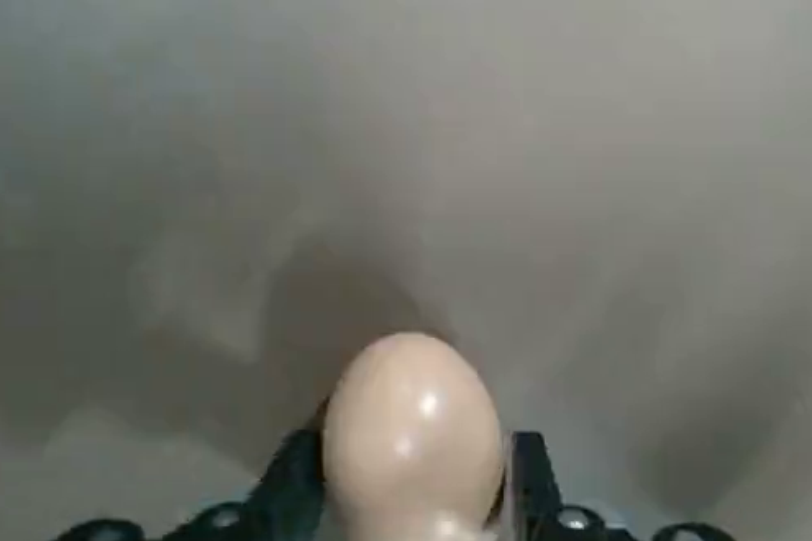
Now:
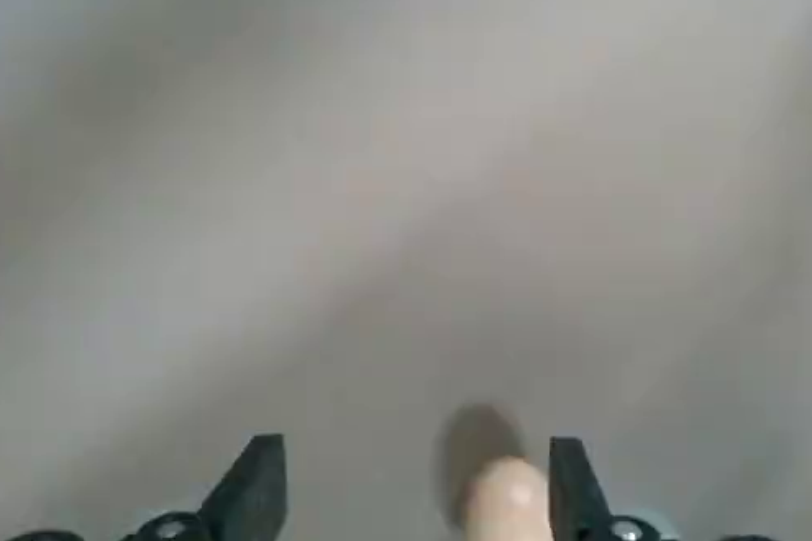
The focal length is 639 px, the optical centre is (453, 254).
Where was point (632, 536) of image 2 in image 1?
on the gripper
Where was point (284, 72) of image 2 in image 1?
out of view
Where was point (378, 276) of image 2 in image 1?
out of view
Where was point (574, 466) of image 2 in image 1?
on the gripper
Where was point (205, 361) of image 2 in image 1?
out of view
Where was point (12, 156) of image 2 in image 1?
out of view
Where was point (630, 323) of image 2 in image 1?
[672, 72]
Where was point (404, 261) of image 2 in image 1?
out of view
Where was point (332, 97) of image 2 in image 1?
out of view
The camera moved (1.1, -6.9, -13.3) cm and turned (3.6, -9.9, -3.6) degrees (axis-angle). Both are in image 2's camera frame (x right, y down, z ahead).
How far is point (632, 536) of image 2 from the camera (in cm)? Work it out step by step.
Match in image 1: it moves with the camera, so can't triangulate
Depth ≈ 10.0 cm
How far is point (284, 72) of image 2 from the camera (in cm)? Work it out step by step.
Match in image 1: out of view, so can't triangulate
Depth ≈ 26.1 cm
